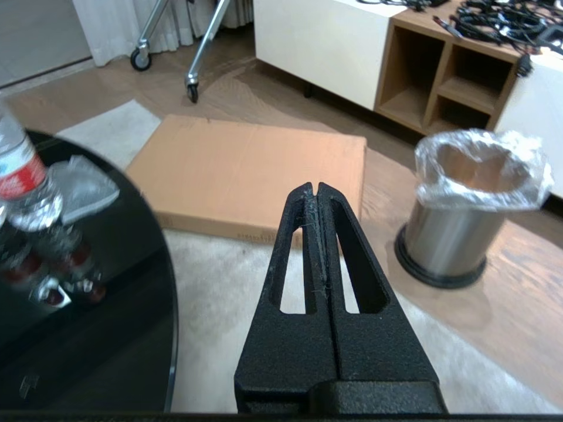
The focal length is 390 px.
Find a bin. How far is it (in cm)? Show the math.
Pixel: (452, 235)
Edge pixels: (457, 288), (492, 131)
Size in pixels = √((492 − 457)² + (288 − 131)²) = 161 px
True size ≈ 37.4 cm
Depth = focal length × true size ÷ size in pixels = 390 × 37.4 ÷ 161 = 90.6 cm
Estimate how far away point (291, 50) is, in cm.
146.4
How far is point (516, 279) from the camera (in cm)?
96.2
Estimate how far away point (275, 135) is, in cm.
127.4
